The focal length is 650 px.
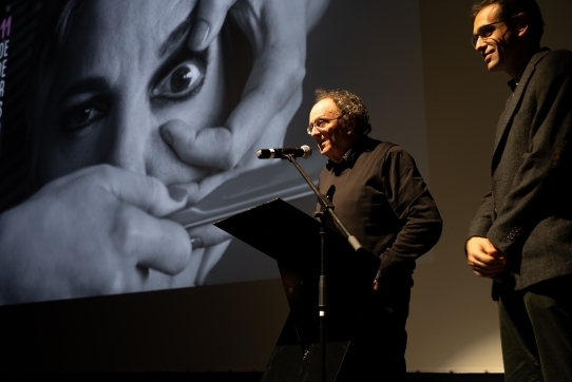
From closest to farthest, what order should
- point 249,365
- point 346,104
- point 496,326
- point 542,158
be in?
point 542,158 → point 346,104 → point 496,326 → point 249,365

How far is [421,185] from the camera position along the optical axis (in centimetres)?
216

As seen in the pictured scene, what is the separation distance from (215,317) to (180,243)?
0.48 metres

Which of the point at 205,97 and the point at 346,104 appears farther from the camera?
the point at 205,97

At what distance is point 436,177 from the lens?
10.6 ft

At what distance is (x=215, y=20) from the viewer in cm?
401

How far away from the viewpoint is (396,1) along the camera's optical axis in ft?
11.2

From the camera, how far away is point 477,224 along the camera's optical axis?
1.82m

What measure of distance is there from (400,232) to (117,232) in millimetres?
2456

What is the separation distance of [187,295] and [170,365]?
42 centimetres

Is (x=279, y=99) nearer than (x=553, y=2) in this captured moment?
No

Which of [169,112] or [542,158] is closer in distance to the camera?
[542,158]

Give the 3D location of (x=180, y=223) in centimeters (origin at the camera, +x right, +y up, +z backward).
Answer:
(-62, -19, -388)

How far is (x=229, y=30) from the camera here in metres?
3.94

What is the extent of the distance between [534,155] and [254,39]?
2.48 m

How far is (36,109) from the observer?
481 cm

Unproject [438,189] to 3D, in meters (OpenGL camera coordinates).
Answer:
(0.75, 0.01, -3.21)

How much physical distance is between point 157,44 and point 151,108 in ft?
1.44

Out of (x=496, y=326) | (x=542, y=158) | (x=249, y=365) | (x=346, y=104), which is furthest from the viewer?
(x=249, y=365)

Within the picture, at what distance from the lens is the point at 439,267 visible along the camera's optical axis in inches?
124

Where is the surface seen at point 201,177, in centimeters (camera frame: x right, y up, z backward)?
(-50, 8, -384)

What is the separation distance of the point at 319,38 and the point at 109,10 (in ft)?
5.68

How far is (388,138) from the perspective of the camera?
10.8 feet
